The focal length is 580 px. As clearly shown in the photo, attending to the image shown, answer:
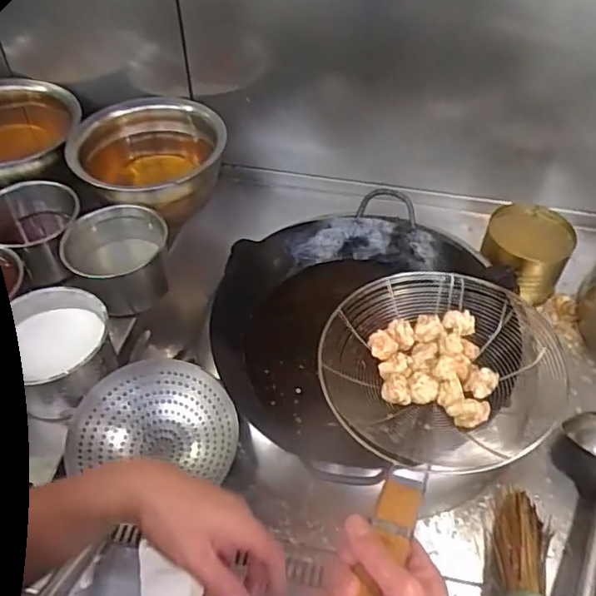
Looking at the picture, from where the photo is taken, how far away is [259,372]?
0.853m

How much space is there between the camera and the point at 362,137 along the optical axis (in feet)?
4.059

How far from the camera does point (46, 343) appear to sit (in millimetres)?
911

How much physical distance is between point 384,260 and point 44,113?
880mm

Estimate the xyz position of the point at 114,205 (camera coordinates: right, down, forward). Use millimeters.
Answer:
(-339, -171, 1077)

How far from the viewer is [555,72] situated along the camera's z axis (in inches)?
43.93

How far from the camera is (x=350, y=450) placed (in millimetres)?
762

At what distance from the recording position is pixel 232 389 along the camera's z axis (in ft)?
2.768

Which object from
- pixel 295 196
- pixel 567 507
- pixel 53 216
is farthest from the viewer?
pixel 295 196

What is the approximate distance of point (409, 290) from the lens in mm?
753

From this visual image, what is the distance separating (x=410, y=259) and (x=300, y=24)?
54.4 cm

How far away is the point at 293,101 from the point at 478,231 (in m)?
0.498

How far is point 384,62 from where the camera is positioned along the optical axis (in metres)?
1.188

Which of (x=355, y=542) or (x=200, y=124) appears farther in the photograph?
(x=200, y=124)

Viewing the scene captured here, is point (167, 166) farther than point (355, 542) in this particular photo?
Yes

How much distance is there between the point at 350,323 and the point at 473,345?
150 millimetres

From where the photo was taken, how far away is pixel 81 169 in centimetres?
115.1

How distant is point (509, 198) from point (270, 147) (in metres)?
0.538

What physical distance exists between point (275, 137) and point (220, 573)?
1017mm

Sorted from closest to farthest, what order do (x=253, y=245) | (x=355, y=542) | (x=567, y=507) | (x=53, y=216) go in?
(x=355, y=542), (x=567, y=507), (x=253, y=245), (x=53, y=216)

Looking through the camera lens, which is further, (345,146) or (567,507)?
(345,146)

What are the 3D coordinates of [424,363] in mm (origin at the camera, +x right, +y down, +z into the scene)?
(150, 77, 691)

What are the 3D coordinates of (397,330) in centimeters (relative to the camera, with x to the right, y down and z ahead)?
(12.1, 4.0, 71.3)
